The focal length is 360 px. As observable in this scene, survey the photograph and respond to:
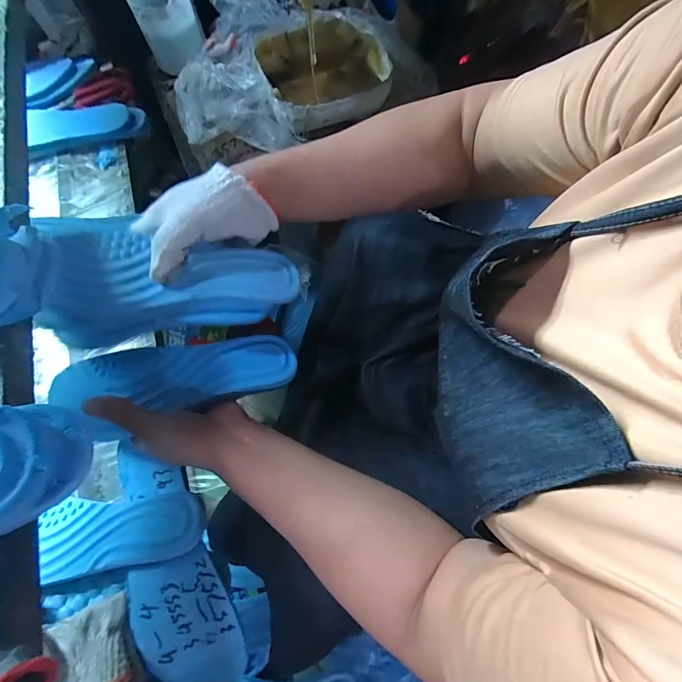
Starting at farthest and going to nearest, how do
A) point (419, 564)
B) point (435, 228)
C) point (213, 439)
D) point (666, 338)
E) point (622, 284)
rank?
point (435, 228), point (213, 439), point (419, 564), point (622, 284), point (666, 338)

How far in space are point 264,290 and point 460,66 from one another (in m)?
0.465

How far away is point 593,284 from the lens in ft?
0.678

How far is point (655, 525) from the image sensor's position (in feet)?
0.478

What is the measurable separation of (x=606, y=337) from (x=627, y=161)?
10.1cm

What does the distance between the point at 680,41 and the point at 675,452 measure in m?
0.202

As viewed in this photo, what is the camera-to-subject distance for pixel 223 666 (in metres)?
0.314

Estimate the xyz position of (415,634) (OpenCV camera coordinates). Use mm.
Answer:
(51, 202, 245)

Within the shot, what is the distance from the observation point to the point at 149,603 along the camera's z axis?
1.070ft

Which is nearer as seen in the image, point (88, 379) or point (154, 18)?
point (88, 379)

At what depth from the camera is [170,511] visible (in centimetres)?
35.5

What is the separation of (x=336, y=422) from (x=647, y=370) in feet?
1.074

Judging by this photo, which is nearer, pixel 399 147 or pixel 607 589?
pixel 607 589

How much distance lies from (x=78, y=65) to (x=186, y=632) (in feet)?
2.685

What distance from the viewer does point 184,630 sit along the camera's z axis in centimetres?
32.2

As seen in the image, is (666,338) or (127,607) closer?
(666,338)

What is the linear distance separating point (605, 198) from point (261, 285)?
26.3 centimetres

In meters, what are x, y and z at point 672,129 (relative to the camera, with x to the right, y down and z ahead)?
(0.168, -0.107, 0.179)

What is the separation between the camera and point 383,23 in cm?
48.7

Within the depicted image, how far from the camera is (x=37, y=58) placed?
0.582m

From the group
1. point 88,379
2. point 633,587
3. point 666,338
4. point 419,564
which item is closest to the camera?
point 633,587

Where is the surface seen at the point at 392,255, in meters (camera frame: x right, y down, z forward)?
(0.067, -0.112, 0.464)

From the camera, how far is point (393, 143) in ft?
1.062
